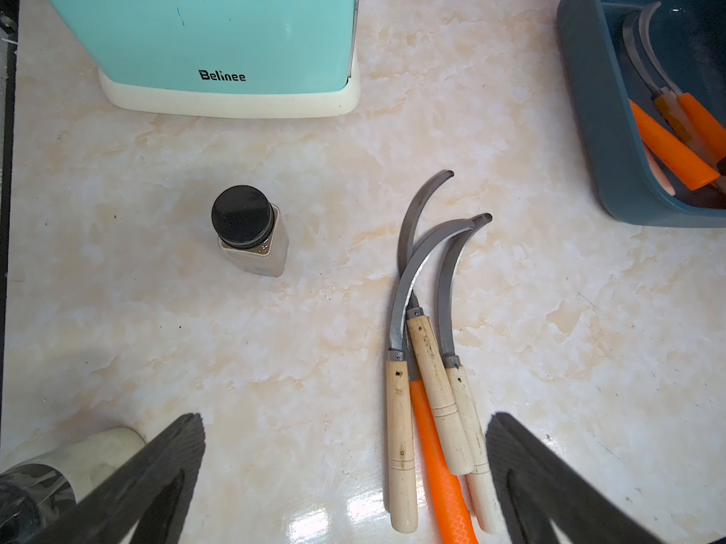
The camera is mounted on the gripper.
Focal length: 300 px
[request] How far is the black lid from me, looking through this camera, in inches? Round it. Just the number.
[reply] 8
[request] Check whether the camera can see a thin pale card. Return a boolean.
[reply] False
[request] How far from the camera would you say the point at (671, 181) is, in inches? Round it. Just the number.
[reply] 15
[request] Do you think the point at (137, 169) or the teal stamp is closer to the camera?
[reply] Not in this picture
